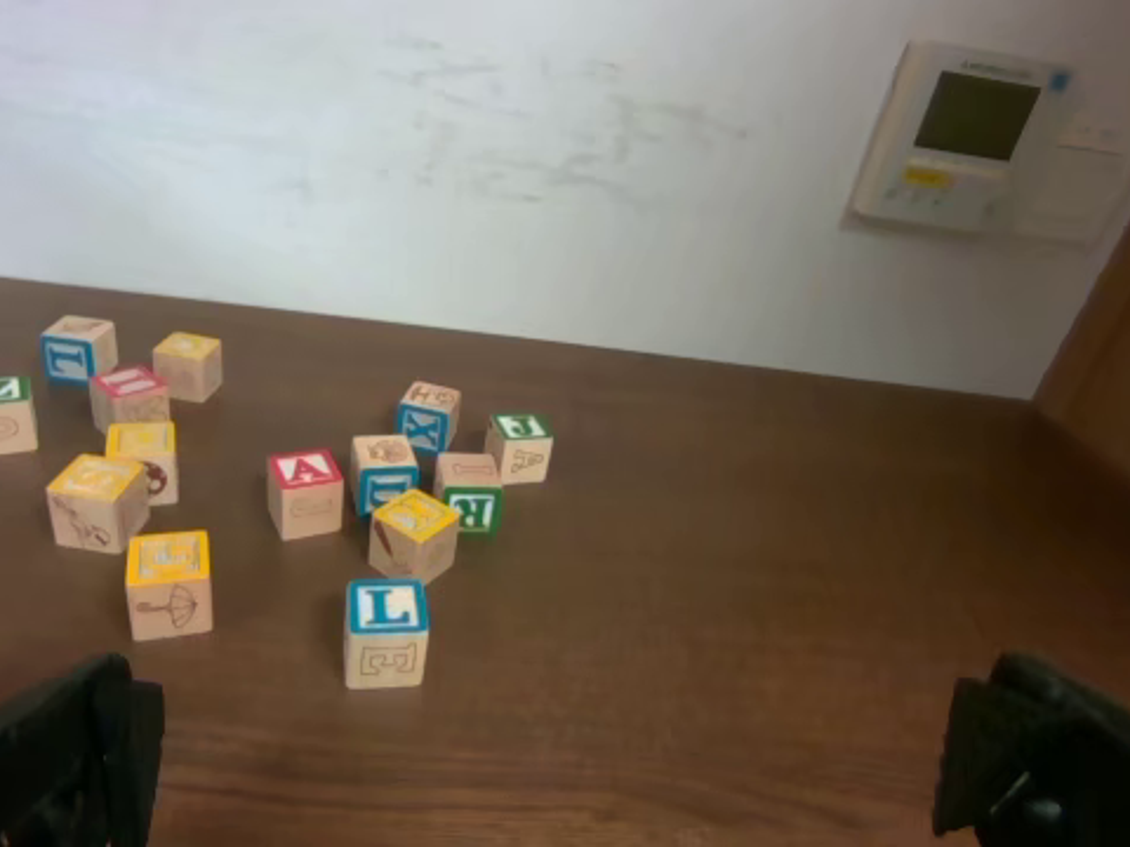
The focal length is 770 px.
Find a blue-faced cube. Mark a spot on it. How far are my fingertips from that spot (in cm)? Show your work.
Where the fingertips would meet: at (511, 701), depth ~ 9.5 cm
Blue-faced cube: at (429, 403), depth ~ 45.1 cm
Ahead = object depth - fingertip depth = 45.1 - 9.5 = 35.6 cm
Right of the fingertips ~ -4.9 cm
Down from the fingertips ~ -4.5 cm
Distance = sqrt(ahead**2 + right**2 + down**2) = sqrt(35.6**2 + (-4.9)**2 + (-4.5)**2) = 36.2 cm
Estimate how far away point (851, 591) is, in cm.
40.9
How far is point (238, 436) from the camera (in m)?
0.447
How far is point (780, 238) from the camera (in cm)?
62.9
